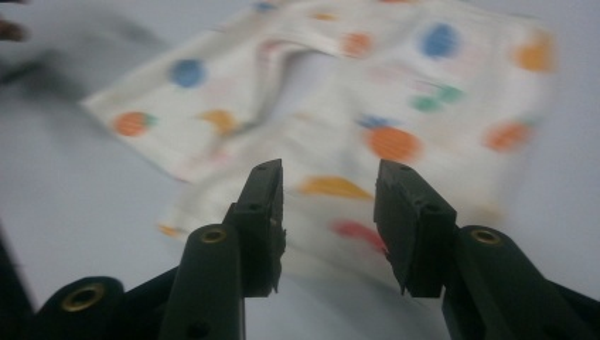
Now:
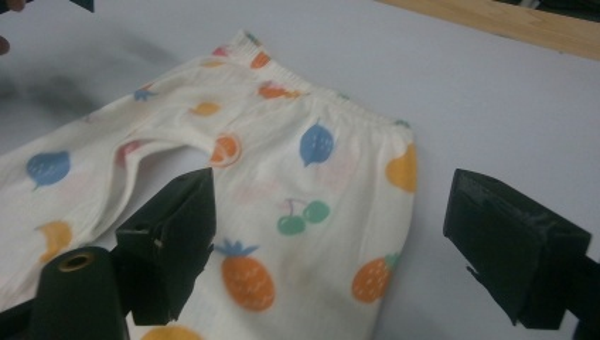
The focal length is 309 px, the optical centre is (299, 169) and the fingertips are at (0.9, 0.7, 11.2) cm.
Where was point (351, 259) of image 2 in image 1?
[489, 127]
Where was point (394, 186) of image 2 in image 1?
[527, 67]
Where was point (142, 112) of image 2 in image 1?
[265, 23]
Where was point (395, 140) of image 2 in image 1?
[524, 30]
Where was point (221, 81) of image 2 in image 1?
out of view
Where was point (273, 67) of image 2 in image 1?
out of view
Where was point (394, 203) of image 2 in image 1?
[528, 83]
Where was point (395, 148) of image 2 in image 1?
[525, 36]
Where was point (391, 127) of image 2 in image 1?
[516, 20]
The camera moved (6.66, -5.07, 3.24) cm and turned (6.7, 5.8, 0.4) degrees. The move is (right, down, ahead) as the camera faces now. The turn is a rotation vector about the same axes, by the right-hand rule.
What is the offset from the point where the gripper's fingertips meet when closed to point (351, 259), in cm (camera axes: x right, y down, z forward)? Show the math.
Same point in image 1: (489, 127)
Lens distortion: small
Without the rotation = (489, 127) rotated by (-6.7, -5.8, -0.4) degrees = (447, 164)
Disparity in x = 447 - 351 = 96 px
Pixels from centre = 447 - 299 = 148 px
Depth = (focal length · move right - pixels from centre · move ahead) / disparity = (309 · 6.66 - 148 · 3.24) / 96 = (2057.94 - 479.52) / 96 = 1578.42 / 96 = 16.4 cm
Right of the camera = (x - centre x) · depth / focal length = (351 - 299) · 16.4 / 309 = 2.8 cm
Down from the camera = (y - centre y) · depth / focal length = (259 - 169) · 16.4 / 309 = 4.8 cm
From the fingertips = (right, down, depth) - fingertips = (2.8, 4.8, 16.4) - (0.9, 0.7, 11.2) = (1.9, 4.1, 5.2) cm
Is that point where the fingertips would close? no
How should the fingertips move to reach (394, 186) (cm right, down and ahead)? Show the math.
Same point in image 1: (527, 67)
Lens distortion: small
Without the rotation = (527, 67) rotated by (-6.7, -5.8, -0.4) degrees = (476, 110)
Disparity in x = 476 - 394 = 82 px
Pixels from centre = 476 - 299 = 177 px
Depth = (focal length · move right - pixels from centre · move ahead) / disparity = (309 · 6.66 - 177 · 3.24) / 82 = (2057.94 - 573.48) / 82 = 1484.46 / 82 = 18.1 cm
Right of the camera = (x - centre x) · depth / focal length = (394 - 299) · 18.1 / 309 = 5.6 cm
Down from the camera = (y - centre y) · depth / focal length = (186 - 169) · 18.1 / 309 = 1.0 cm
From the fingertips = (right, down, depth) - fingertips = (5.6, 1.0, 18.1) - (0.9, 0.7, 11.2) = (4.7, 0.3, 6.9) cm
Is that point where the fingertips would close? no
